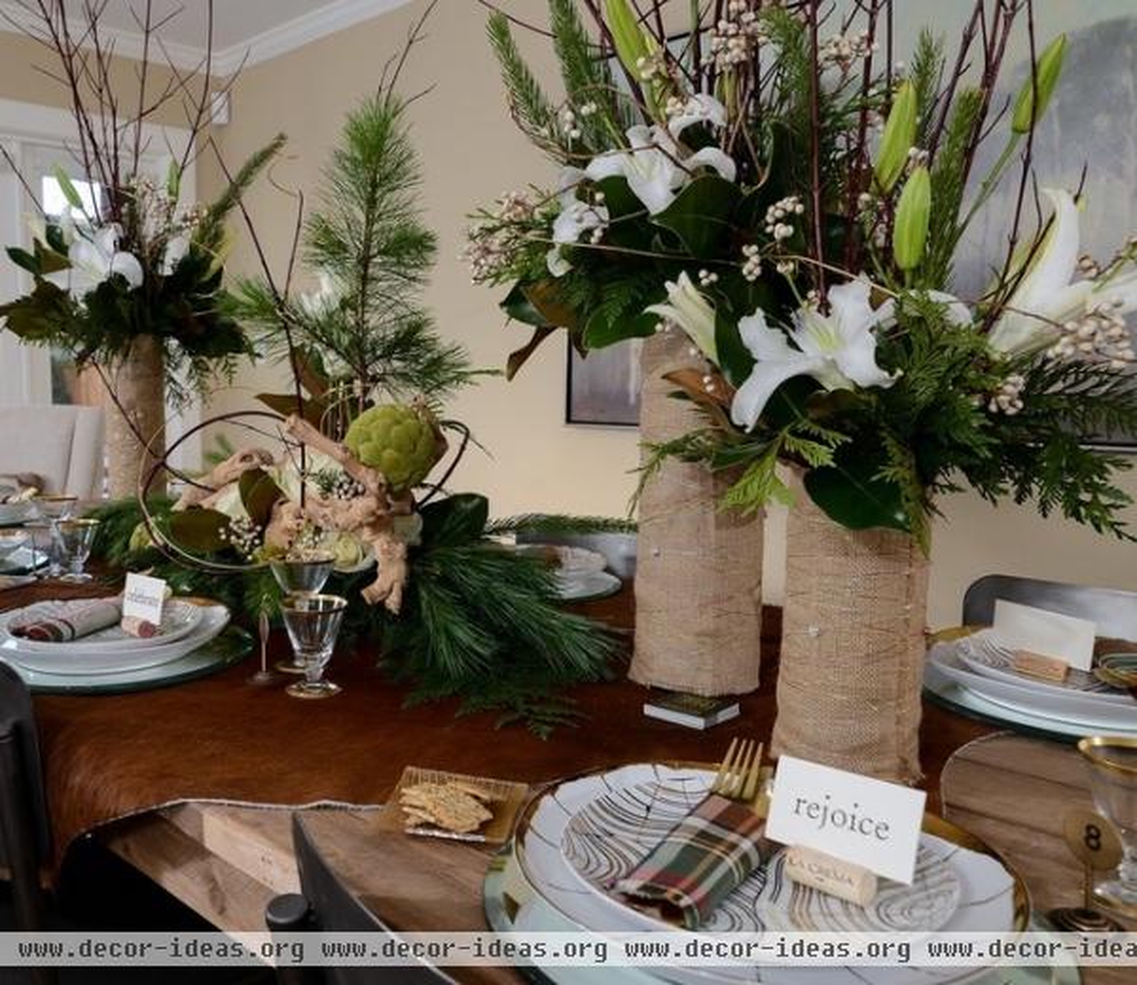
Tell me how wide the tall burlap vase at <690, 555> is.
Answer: Close to 10.7 centimeters.
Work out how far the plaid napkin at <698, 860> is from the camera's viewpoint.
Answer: That's 89.2 centimeters.
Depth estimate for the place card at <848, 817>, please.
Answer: Around 90.8 centimeters.
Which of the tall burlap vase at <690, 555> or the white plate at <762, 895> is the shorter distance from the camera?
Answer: The white plate is closer.
